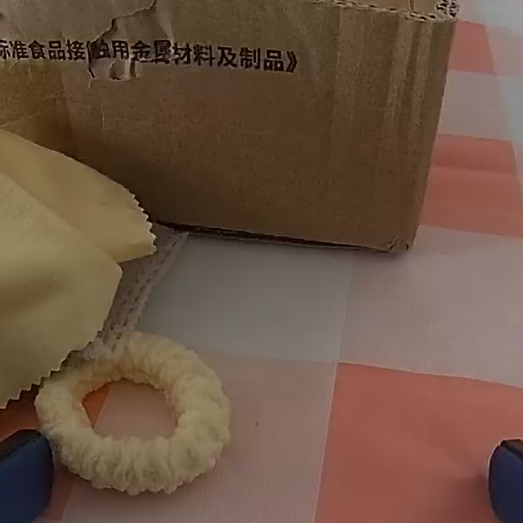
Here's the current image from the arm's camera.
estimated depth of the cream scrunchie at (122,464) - 14.1 centimetres
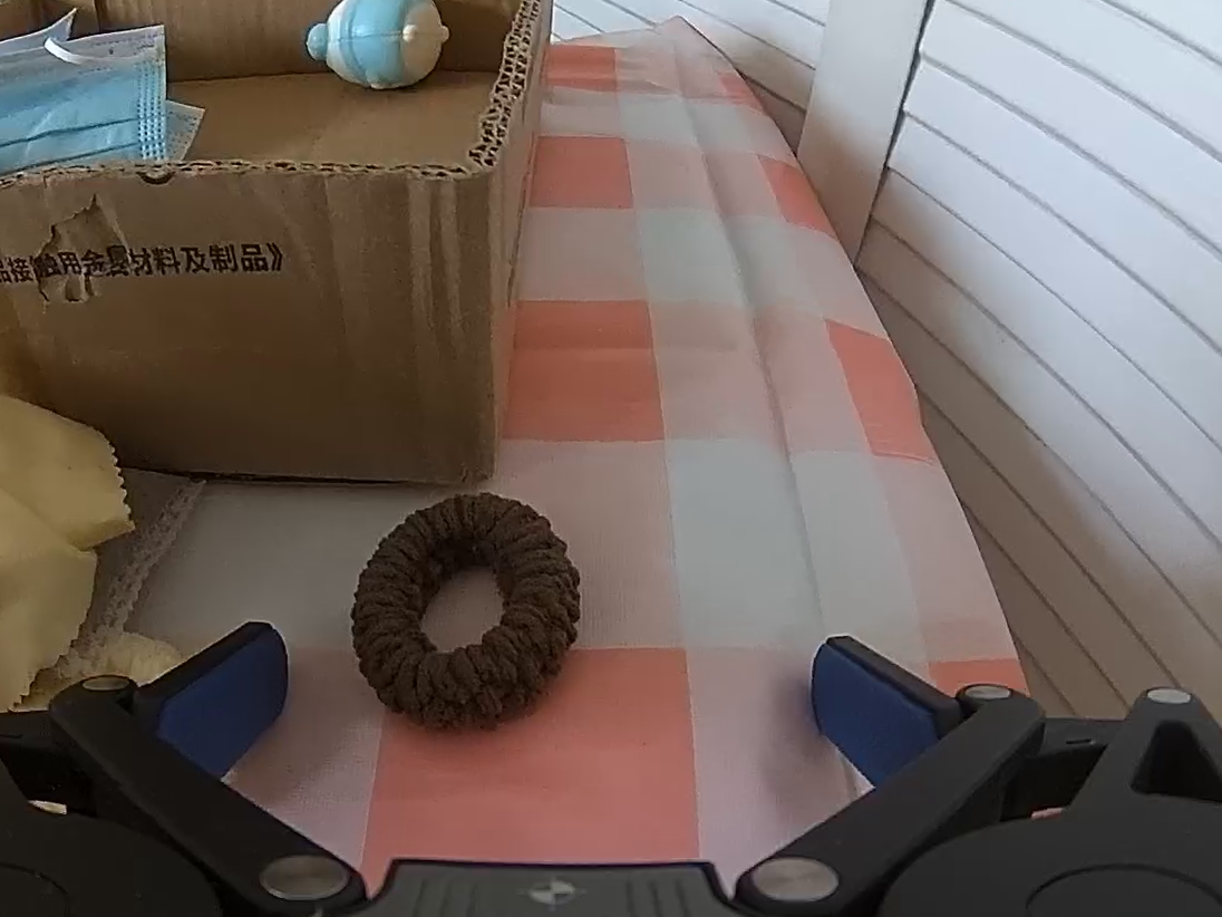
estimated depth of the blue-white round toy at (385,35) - 29.2 centimetres
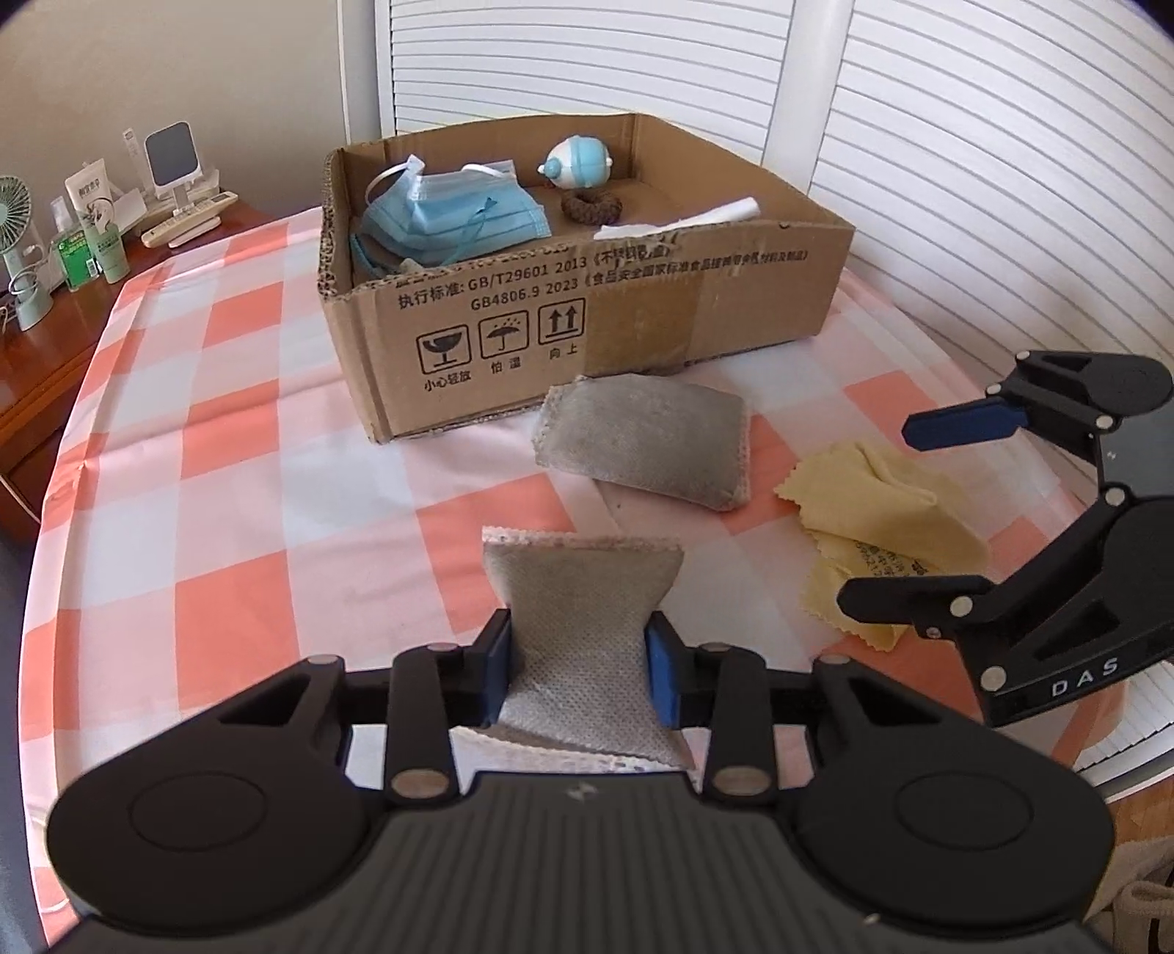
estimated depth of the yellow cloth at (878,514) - 19.4 centimetres
